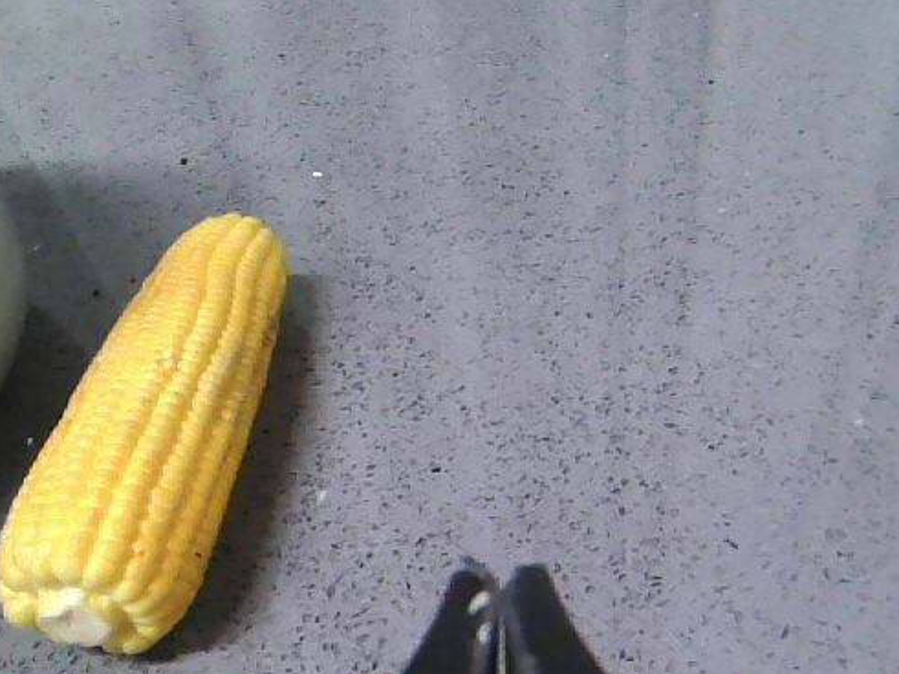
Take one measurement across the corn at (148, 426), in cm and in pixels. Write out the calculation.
True size ~ 4.8 cm
Opposite edges: (72, 395), (238, 463)
Apparent size = sqrt((238 - 72)**2 + (463 - 395)**2) = 179 px
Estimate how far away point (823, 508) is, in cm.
25.7
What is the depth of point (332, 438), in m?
0.290
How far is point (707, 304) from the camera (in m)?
0.324
